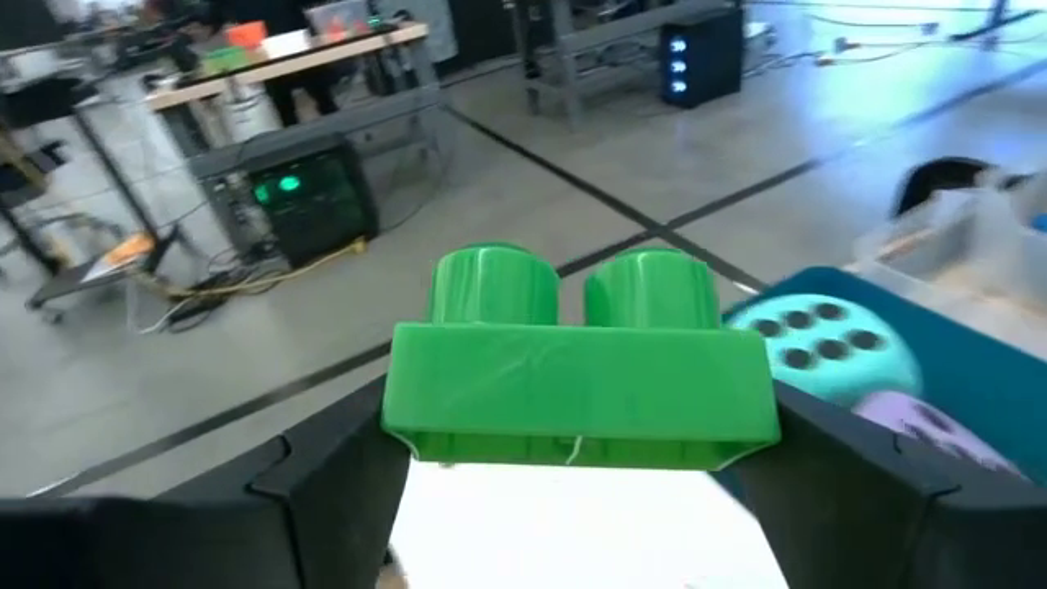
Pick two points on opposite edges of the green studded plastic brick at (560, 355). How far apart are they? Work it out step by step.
Physical span ≈ 6.0 cm
Edges: (393, 351), (766, 362)
Span in pixels = √((766 - 393)² + (362 - 351)²) = 373 px
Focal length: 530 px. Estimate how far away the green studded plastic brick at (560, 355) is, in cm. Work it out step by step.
Distance from the camera = focal length · physical span / span in pixels = 530 · 6.0 / 373 = 8.5 cm
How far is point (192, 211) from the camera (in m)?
3.026
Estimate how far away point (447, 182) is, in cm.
314.5
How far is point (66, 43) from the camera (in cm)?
237.5
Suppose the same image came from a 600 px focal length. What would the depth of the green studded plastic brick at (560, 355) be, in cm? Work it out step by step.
Distance from the camera = focal length · physical span / span in pixels = 600 · 6.0 / 373 = 9.7 cm
